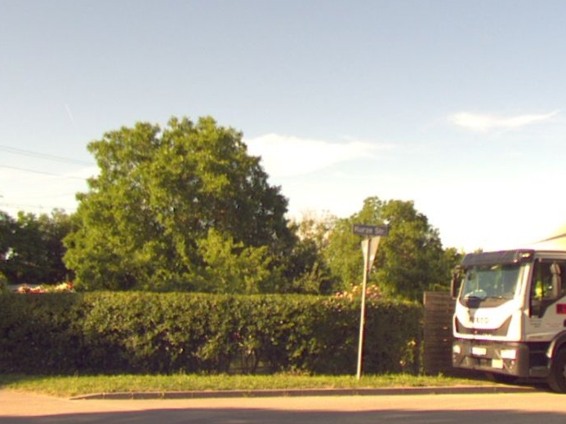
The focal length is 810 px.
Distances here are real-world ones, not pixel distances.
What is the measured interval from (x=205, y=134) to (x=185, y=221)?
655 cm

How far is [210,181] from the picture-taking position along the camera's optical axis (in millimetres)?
52423

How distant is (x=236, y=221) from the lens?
55.5 meters

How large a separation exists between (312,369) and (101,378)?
14.1ft

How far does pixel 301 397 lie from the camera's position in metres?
13.9

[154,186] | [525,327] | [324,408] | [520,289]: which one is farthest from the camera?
[154,186]

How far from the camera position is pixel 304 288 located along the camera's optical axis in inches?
2027

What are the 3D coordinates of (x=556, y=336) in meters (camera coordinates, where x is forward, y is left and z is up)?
(15.57, -5.13, -2.30)

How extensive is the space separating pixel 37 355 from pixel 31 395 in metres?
2.86

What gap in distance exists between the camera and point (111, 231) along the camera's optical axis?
50.6 metres

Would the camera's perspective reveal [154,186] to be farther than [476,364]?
Yes

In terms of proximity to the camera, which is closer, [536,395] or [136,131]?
[536,395]

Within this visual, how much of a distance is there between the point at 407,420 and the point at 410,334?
250 inches

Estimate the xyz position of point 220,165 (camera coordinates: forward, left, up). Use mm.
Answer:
(53268, 4145, 2881)

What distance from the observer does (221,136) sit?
58.9 metres

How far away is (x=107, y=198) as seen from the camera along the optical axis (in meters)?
53.0

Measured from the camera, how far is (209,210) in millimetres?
49914

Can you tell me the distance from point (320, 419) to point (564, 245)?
7.15 m

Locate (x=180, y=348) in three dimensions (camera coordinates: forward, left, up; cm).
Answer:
(1597, 206, -264)

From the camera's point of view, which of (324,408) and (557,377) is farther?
(557,377)

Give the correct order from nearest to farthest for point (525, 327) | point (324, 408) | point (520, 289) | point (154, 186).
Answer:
point (324, 408), point (525, 327), point (520, 289), point (154, 186)

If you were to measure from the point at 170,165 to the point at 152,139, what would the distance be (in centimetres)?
524

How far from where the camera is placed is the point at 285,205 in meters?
56.5
